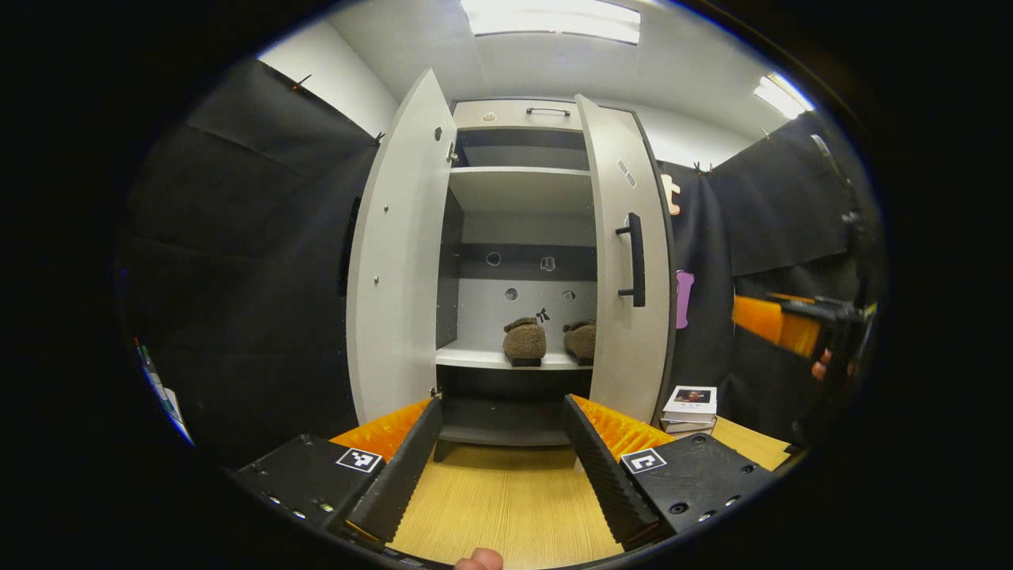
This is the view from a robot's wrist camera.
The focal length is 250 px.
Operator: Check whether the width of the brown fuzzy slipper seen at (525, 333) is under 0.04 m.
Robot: Nope.
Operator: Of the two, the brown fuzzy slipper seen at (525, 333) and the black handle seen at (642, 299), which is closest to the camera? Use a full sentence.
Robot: Of the brown fuzzy slipper seen at (525, 333) and the black handle seen at (642, 299), the one in front from the camera's view is the black handle.
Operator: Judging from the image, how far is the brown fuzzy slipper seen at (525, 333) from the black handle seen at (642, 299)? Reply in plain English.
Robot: Straight-line distance, the brown fuzzy slipper seen at (525, 333) to the black handle seen at (642, 299): 0.204 m.
